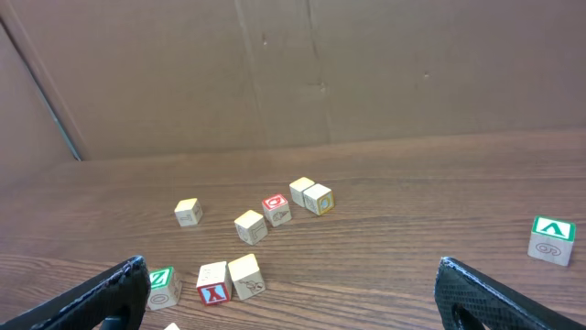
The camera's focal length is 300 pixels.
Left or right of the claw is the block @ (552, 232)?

right

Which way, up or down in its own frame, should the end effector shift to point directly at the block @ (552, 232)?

down

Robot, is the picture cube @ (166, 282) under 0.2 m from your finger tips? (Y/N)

N

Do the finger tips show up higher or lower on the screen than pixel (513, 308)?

higher

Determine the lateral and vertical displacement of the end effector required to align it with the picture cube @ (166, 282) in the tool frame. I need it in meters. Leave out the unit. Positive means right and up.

(-0.137, -0.181)

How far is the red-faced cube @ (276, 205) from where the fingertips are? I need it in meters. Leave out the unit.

0.322

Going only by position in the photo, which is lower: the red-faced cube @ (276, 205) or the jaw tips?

the jaw tips

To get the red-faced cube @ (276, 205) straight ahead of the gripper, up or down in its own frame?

down

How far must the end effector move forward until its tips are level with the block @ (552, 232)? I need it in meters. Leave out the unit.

0.154

